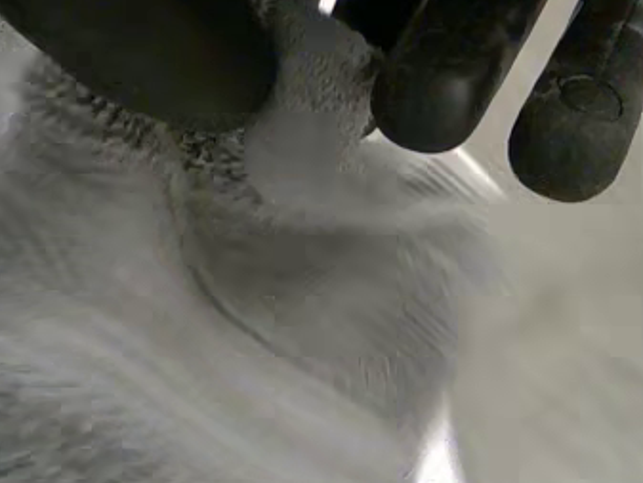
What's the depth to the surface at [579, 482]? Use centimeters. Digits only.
57.3
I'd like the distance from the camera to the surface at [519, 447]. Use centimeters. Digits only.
59.9
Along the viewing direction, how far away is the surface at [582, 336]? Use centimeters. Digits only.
58.9
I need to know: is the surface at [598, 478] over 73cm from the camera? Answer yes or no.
No
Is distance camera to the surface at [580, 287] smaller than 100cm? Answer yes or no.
Yes
